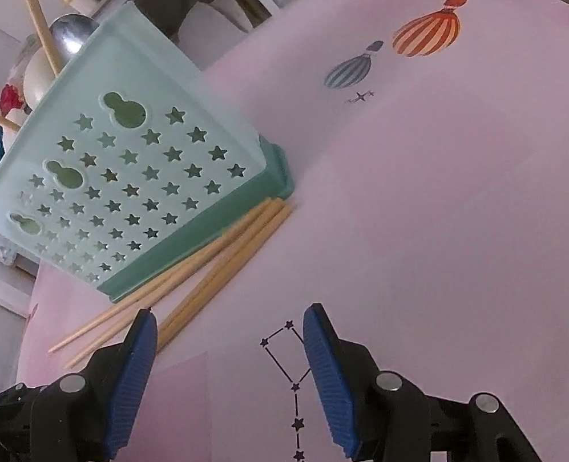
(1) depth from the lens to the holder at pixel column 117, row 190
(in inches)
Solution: 8in.
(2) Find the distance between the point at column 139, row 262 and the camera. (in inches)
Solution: 10in.
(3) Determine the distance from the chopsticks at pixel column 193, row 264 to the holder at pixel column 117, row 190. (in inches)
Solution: 3in.
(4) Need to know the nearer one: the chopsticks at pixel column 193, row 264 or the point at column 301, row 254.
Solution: The point at column 301, row 254.
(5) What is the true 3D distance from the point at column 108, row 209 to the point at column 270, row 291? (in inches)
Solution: 5in.
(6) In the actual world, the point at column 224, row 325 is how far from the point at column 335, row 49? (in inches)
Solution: 10in.
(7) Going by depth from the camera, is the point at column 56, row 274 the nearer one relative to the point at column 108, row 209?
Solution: No.
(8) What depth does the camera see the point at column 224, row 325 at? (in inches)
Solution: 7in.
